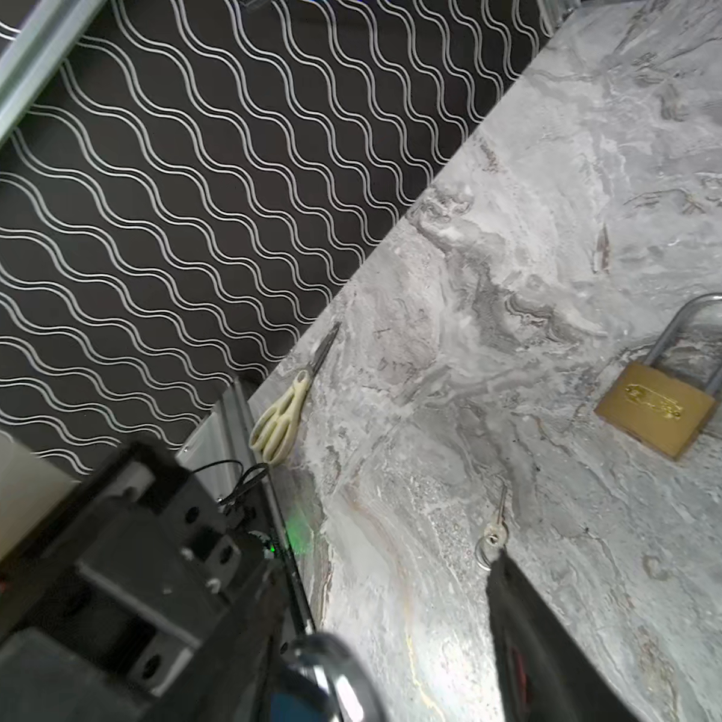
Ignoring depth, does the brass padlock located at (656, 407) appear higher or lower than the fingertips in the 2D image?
higher
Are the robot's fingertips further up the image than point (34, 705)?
yes
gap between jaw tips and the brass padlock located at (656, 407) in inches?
10 in
